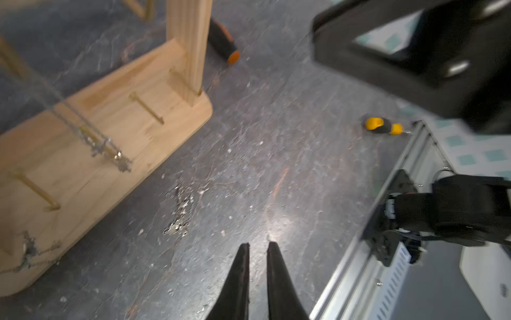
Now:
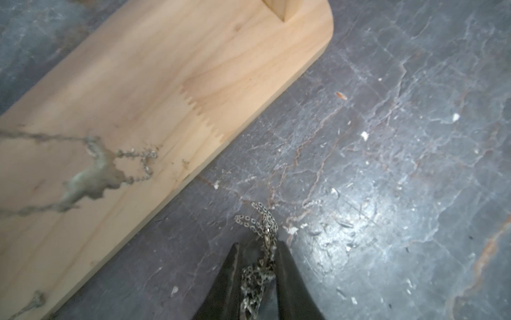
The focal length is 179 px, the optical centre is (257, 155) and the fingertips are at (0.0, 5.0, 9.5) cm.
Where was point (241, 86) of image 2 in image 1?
[175, 131]
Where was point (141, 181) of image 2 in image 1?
[125, 174]
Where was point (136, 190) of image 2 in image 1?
[125, 177]
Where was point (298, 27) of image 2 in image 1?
[198, 109]
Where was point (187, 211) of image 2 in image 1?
[147, 190]
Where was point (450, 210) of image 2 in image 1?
[262, 176]
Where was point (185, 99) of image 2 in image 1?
[147, 137]
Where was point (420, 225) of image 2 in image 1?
[253, 183]
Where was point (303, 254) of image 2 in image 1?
[207, 202]
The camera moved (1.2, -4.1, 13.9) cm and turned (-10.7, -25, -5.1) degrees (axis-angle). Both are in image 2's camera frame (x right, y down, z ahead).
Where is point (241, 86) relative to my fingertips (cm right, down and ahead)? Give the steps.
Same point in image 1: (175, 131)
Lens distortion: small
With the camera's turn undone = (175, 131) rotated by (10.7, 25, 5.1) degrees = (260, 96)
Parallax in x = 260 - 241 = 19 px
Pixels from centre = 260 - 257 = 3 px
Depth = (focal length * move right - pixels from centre * move ahead) / parallax = (179 * 1.2 - 3 * 13.9) / 19 = (214.8 - 41.7) / 19 = 173.1 / 19 = 9.1 cm
Right of the camera ≈ -0.8 cm
Down from the camera ≈ -3.3 cm
Offset = (right, down, depth) - fingertips = (-0.8, -3.3, 9.1) - (0.0, 5.0, 9.5) = (-0.8, -8.3, -0.4) cm
Would the fingertips close on that exact spot? no
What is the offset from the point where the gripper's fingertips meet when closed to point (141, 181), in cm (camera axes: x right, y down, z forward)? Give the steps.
Same point in image 1: (125, 174)
Lens distortion: small
With the camera's turn undone = (125, 174) rotated by (10.7, 25, 5.1) degrees = (221, 133)
Parallax in x = 221 - 141 = 80 px
Pixels from centre = 221 - 257 = -36 px
Depth = (focal length * move right - pixels from centre * move ahead) / parallax = (179 * 1.2 - (-36) * 13.9) / 80 = (214.8 - (-500.4)) / 80 = 715.2 / 80 = 8.9 cm
Right of the camera = (x - centre x) * depth / focal length = (141 - 257) * 8.9 / 179 = -5.8 cm
Down from the camera = (y - centre y) * depth / focal length = (181 - 155) * 8.9 / 179 = 1.3 cm
Offset = (right, down, depth) - fingertips = (-5.8, 1.3, 8.9) - (0.0, 5.0, 9.5) = (-5.8, -3.7, -0.6) cm
Would the fingertips close on that exact spot? no
